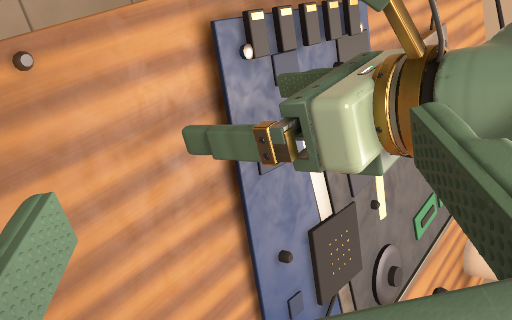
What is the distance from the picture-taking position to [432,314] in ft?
0.199

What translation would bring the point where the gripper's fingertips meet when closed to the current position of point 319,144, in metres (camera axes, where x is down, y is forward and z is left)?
(-0.015, 0.137, -0.044)

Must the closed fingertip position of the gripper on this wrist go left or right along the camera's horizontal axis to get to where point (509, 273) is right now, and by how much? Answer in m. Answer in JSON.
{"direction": "right", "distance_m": 0.058}

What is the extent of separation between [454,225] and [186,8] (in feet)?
3.154

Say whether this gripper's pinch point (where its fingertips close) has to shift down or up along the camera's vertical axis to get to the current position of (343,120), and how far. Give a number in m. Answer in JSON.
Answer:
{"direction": "up", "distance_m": 0.027}

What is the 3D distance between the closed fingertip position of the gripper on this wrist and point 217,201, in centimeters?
42.3

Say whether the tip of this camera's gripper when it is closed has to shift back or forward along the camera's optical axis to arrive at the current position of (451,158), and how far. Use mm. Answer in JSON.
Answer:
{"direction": "back", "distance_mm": 35}

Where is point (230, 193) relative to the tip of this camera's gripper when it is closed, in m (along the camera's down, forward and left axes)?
(0.035, 0.435, 0.024)

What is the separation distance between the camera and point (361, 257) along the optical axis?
0.789m

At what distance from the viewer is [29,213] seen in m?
0.141

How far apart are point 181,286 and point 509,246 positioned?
474 mm

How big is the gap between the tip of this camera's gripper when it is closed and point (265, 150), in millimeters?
145

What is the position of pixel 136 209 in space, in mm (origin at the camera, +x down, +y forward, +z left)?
(49, 484, 119)

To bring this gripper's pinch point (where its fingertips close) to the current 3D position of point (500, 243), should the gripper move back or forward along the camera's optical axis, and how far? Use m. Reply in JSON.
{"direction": "back", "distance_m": 0.054}

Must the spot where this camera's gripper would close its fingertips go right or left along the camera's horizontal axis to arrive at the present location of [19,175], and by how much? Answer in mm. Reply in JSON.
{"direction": "left", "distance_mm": 186}

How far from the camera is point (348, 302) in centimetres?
78.0

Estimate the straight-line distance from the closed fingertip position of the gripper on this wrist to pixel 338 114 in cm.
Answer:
13.4

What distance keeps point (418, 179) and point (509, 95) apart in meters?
0.755

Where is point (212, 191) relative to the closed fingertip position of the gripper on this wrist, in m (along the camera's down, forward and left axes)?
(0.031, 0.412, 0.044)

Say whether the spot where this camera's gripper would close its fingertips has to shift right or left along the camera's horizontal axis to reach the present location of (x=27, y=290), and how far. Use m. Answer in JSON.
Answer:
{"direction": "left", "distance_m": 0.052}
